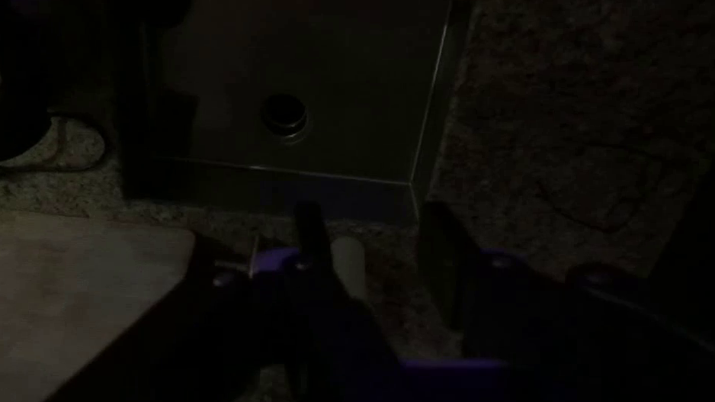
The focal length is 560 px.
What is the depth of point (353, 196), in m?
1.039
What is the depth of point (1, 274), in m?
0.923
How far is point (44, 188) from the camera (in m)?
1.005
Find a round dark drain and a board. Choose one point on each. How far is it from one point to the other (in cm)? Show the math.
Round dark drain: at (283, 109), depth ~ 103.6 cm
Board: at (56, 279), depth ~ 91.9 cm
Offset across the image ~ 47.8 cm
Depth offset = 103.6 - 91.9 = 11.7 cm
Straight-line distance = sqrt(offset across the image**2 + depth offset**2) = sqrt(47.8**2 + 11.7**2) = 49.2 cm
